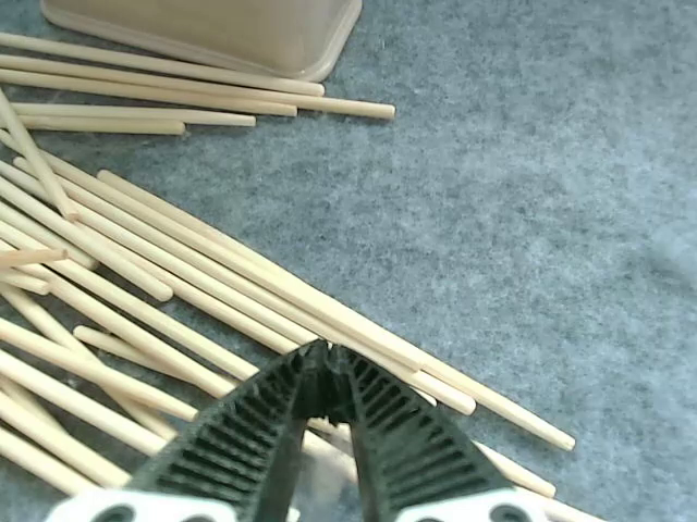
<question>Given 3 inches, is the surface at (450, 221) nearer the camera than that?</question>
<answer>no</answer>
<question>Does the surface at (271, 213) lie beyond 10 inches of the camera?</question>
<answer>no</answer>
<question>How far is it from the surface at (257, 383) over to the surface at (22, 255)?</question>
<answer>around 4.4 inches</answer>
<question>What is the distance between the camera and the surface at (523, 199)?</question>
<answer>around 7.6 inches</answer>
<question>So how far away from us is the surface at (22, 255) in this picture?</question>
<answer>around 6.5 inches</answer>
